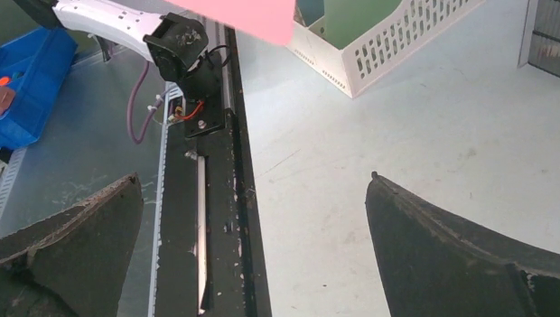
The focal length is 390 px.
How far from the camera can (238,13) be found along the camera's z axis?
14.74 inches

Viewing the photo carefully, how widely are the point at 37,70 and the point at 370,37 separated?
0.71m

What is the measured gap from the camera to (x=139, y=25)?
0.57 metres

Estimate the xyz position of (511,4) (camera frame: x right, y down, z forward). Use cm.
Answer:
(33.5, -22.4, 56.7)

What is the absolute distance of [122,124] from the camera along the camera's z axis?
0.72 meters

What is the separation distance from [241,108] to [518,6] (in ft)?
1.42

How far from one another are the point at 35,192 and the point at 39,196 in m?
0.02

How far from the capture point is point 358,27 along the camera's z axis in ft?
1.75

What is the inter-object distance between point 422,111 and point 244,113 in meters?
0.27

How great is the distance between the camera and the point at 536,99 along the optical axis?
473 millimetres

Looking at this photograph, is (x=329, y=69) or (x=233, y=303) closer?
(x=233, y=303)

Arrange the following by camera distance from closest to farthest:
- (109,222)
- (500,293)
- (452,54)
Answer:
(500,293) → (109,222) → (452,54)

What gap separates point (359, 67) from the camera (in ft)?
1.75

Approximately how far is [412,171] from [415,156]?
21mm

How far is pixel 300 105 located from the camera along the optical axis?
59.7 cm

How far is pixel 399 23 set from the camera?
52.6cm

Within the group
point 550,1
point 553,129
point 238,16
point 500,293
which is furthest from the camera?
point 553,129

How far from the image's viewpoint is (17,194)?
27.68 inches

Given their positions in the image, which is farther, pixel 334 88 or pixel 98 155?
pixel 98 155

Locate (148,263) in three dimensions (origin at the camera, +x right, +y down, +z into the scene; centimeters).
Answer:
(-17.7, 14.1, 52.2)

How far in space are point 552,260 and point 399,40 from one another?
517 millimetres

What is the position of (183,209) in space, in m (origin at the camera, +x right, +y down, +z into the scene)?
(-0.138, 0.072, 0.553)

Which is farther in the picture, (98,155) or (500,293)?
(98,155)
